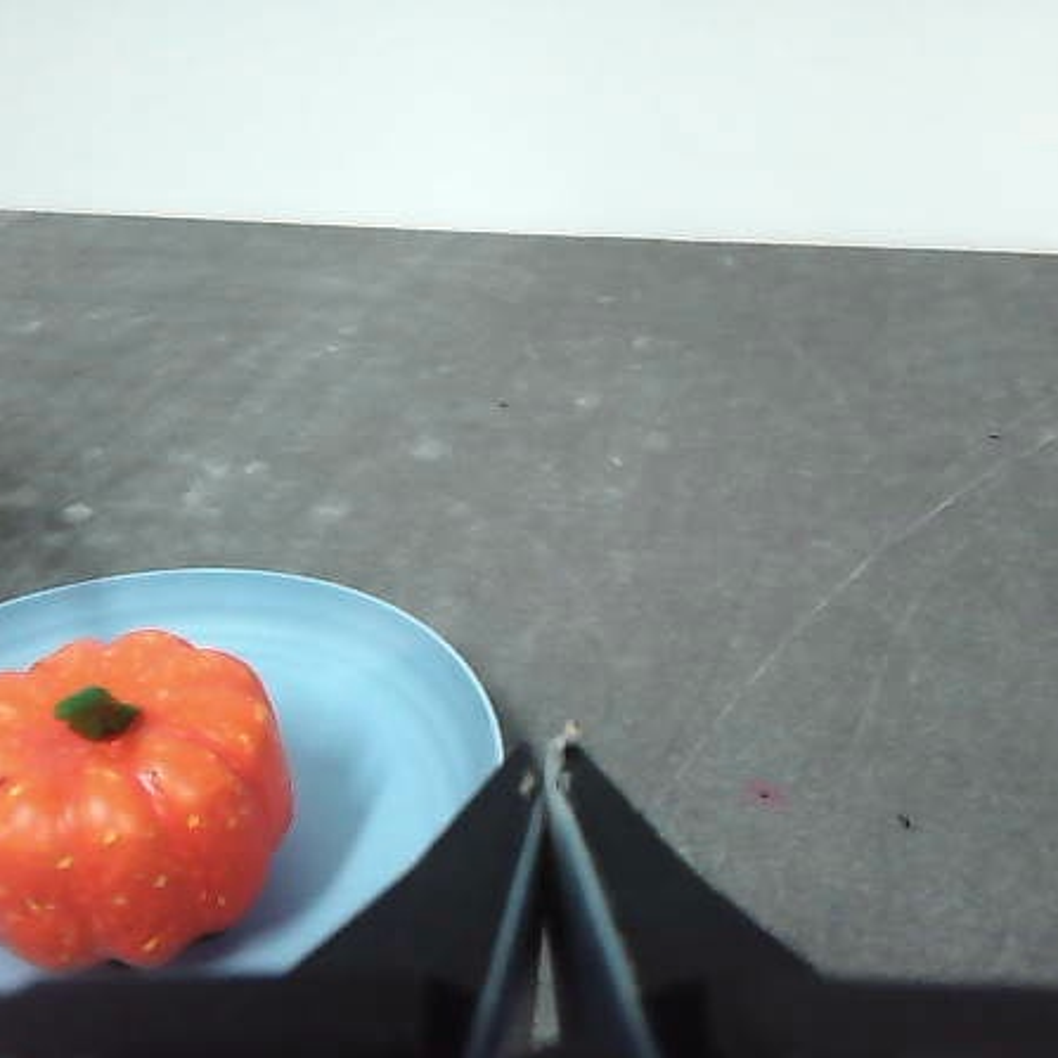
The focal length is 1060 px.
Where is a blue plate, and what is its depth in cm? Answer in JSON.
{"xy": [389, 723], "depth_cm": 31.5}
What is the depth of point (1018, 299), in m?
0.618
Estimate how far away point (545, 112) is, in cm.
71.4
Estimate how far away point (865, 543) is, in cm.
40.1
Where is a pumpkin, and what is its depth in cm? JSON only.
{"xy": [105, 815], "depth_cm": 22.1}
